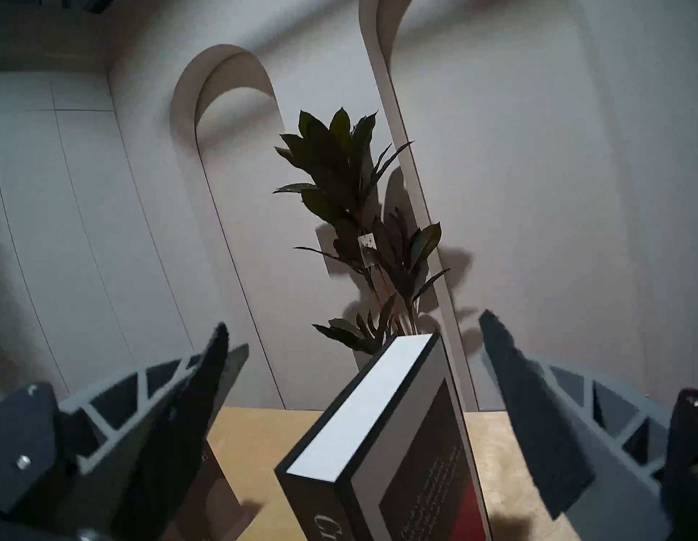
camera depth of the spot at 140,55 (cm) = 188.2
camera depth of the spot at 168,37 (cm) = 175.9
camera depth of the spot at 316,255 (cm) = 189.9
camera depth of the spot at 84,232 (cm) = 183.2
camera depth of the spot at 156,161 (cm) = 202.0
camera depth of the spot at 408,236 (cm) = 145.3
